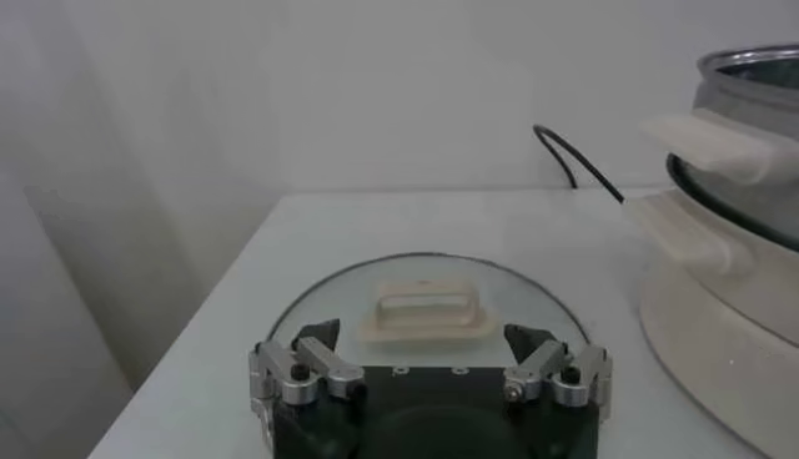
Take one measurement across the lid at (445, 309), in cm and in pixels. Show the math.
True size ≈ 26.7 cm
Endpoints: (287, 309), (567, 309)
Apparent size = 567 − 287 = 280 px
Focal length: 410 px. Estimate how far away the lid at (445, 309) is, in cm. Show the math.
Distance from the camera = focal length × true size ÷ apparent size = 410 × 26.7 ÷ 280 = 39.1 cm
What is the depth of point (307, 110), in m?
0.578
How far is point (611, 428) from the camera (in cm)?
28.0
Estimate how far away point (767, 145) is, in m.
0.206
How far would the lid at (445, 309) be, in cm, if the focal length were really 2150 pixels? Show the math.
Distance from the camera = focal length × true size ÷ apparent size = 2150 × 26.7 ÷ 280 = 205.0 cm
